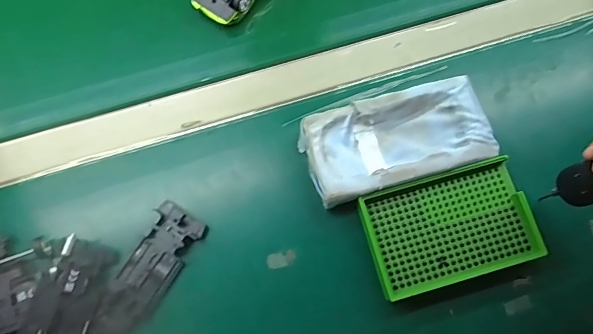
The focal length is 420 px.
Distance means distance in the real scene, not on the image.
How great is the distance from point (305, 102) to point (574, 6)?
0.302 meters

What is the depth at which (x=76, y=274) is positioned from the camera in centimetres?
35.2

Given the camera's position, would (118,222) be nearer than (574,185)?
No

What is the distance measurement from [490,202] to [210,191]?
9.88 inches

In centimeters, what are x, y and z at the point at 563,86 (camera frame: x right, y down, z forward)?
(26.2, -7.9, 40.0)

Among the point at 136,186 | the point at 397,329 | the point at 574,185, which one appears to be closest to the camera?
the point at 574,185

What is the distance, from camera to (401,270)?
0.349 m

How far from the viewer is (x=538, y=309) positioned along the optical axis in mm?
346

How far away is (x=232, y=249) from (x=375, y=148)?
6.14 inches

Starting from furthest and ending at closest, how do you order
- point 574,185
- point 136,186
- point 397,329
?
point 136,186
point 397,329
point 574,185

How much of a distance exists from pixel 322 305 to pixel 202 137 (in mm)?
189

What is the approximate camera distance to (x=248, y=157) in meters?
0.393

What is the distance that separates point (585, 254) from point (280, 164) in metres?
0.284

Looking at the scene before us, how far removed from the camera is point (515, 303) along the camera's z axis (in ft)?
1.140

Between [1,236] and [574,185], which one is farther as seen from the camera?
[1,236]

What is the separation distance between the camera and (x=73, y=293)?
13.74 inches

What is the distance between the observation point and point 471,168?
363 millimetres

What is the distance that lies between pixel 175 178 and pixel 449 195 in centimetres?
24.8

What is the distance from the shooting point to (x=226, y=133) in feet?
1.307

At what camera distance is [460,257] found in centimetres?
34.9

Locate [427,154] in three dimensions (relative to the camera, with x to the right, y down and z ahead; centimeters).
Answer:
(11.8, -1.1, 36.8)

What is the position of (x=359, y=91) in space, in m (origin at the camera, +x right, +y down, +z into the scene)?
(0.064, -0.076, 0.419)

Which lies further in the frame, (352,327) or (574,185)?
(352,327)
